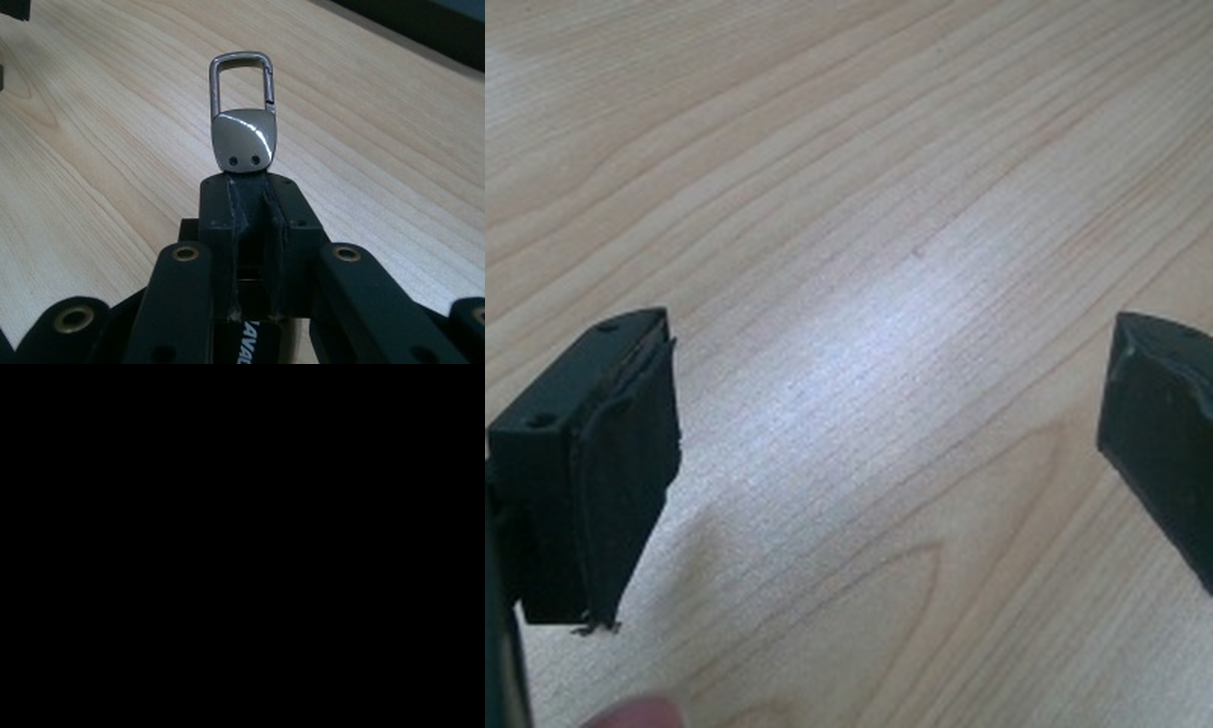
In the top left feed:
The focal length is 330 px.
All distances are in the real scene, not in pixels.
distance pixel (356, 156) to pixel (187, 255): 15.0 cm.
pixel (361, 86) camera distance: 21.5 cm.
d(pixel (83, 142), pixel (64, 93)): 4.9 cm.
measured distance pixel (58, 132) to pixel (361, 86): 20.5 cm.
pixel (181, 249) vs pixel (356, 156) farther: Pixel (356, 156).
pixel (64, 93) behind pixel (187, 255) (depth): 16.0 cm.
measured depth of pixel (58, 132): 21.9 cm.
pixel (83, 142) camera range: 21.4 cm.
